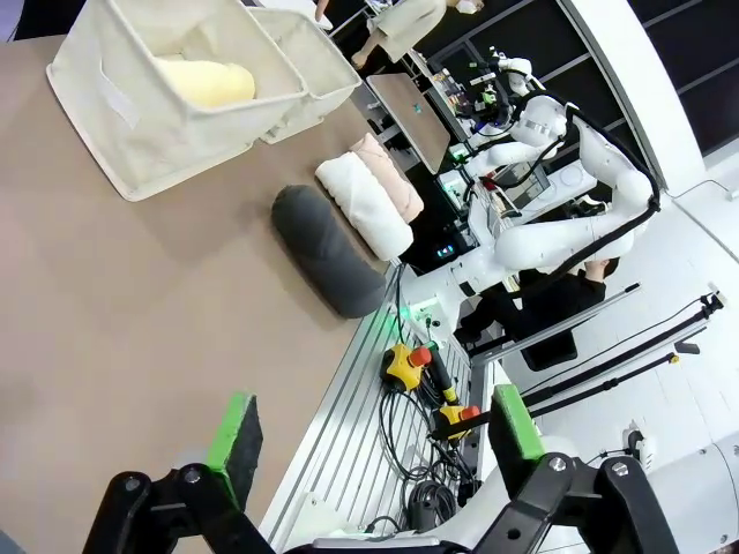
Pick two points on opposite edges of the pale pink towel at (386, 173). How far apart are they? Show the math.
True span ≈ 21.2 cm
Edge pixels: (361, 140), (417, 215)
Apparent span = √((417 − 361)² + (215 − 140)²) = 94 px
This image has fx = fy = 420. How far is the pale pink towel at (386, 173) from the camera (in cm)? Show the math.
Depth = focal length × true span / apparent span = 420 × 21.2 / 94 = 94.7 cm
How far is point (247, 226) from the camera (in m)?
0.528
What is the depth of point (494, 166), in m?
1.873
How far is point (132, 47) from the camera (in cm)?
30.0
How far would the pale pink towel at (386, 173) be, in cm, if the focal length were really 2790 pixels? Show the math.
Depth = focal length × true span / apparent span = 2790 × 21.2 / 94 = 629.2 cm
